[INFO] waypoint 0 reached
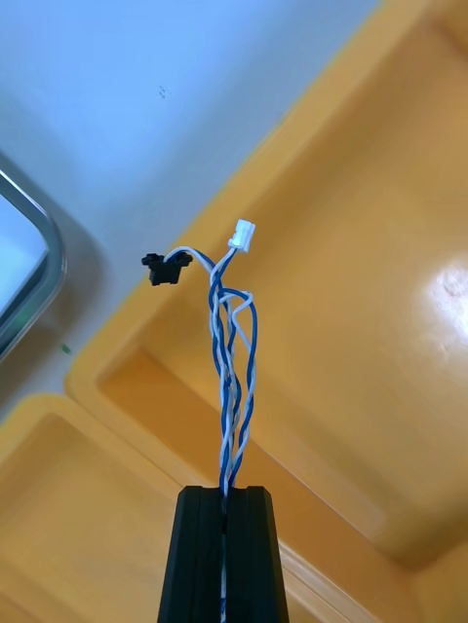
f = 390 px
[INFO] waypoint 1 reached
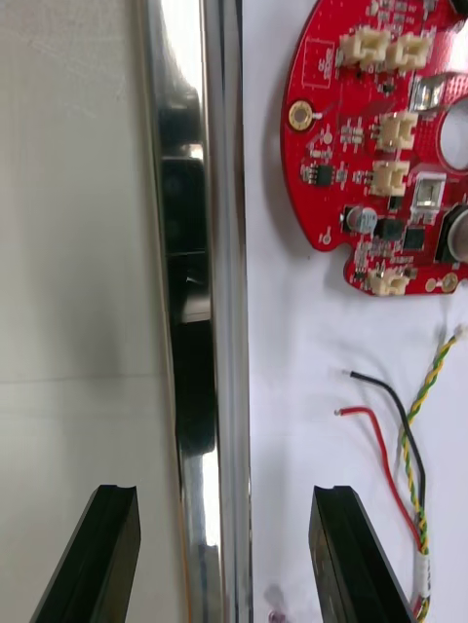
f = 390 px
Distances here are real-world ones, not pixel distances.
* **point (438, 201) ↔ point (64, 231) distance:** 11.3 centimetres
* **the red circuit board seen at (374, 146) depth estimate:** 11.1 centimetres
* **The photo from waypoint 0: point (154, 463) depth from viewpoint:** 23.3 centimetres
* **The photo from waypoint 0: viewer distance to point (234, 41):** 22.1 centimetres
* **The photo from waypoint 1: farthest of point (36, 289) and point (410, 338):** point (410, 338)
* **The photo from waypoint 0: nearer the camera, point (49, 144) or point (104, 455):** point (49, 144)
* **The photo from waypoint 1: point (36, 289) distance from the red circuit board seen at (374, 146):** 10.9 centimetres
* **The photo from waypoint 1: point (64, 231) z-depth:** 11.1 centimetres
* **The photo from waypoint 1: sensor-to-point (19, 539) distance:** 14.3 centimetres
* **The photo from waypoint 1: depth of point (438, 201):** 11.7 centimetres
